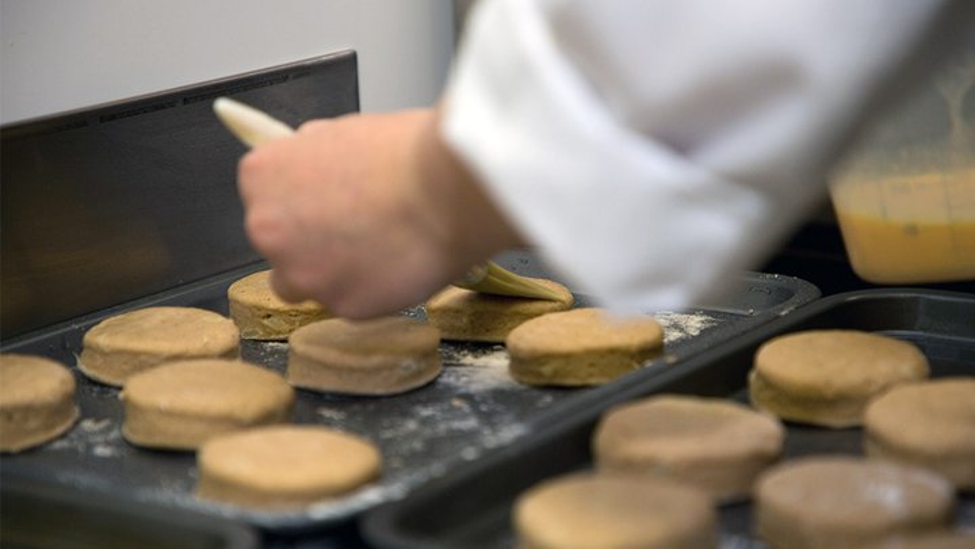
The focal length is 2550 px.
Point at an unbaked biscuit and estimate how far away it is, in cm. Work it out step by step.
Location: (691, 442)
Opposite edges: (593, 434), (782, 449)
Size in the image = sqrt((782 - 593)^2 + (449 - 434)^2) = 190 px
Actual size ≈ 7.1 cm
Depth = focal length * actual size / size in the image = 2550 * 7.1 / 190 = 95.3 cm
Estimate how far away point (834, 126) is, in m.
0.848
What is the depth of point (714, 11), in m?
0.832
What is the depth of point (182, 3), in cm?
121.5
